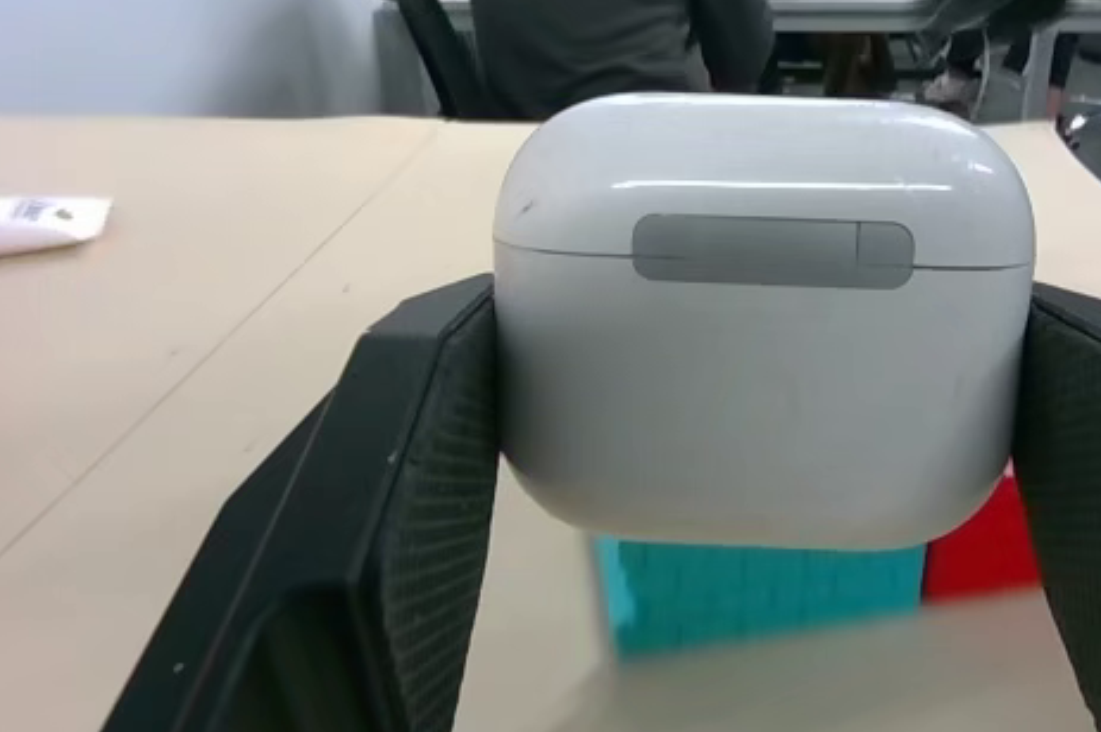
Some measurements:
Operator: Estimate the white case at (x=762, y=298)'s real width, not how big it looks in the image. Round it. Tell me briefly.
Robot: The width of the white case at (x=762, y=298) is 0.05 m.
